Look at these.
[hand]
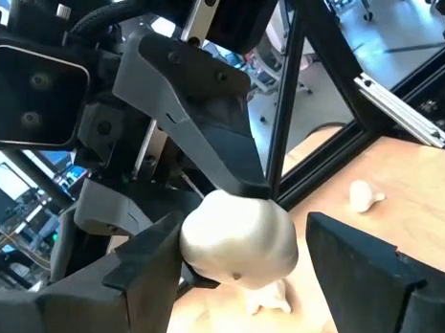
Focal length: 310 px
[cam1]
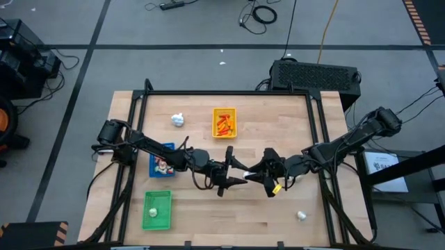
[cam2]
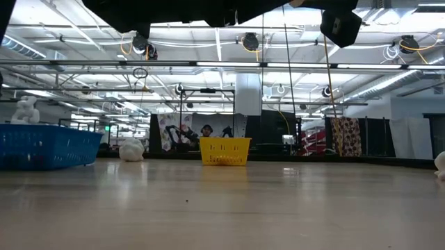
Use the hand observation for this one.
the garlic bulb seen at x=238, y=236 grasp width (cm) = 3.6
